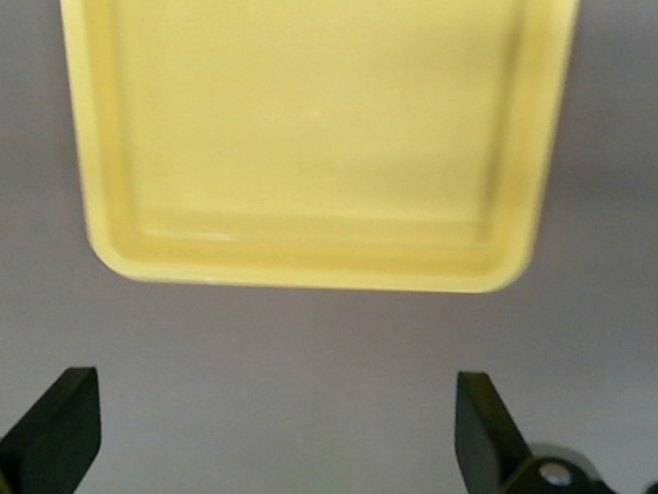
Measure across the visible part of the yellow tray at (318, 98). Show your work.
True size: about 33.7 cm
Edges: (71, 94), (558, 115)
Size in pixels = sqrt((558 - 71)^2 + (115 - 94)^2) = 487 px
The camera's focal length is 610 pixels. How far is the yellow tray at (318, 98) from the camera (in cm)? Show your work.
Depth = focal length * true size / size in pixels = 610 * 33.7 / 487 = 42.2 cm
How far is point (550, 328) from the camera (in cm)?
51.5
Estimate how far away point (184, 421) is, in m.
0.562
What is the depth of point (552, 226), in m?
0.478
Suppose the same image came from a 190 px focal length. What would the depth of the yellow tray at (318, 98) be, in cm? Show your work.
Depth = focal length * true size / size in pixels = 190 * 33.7 / 487 = 13.1 cm
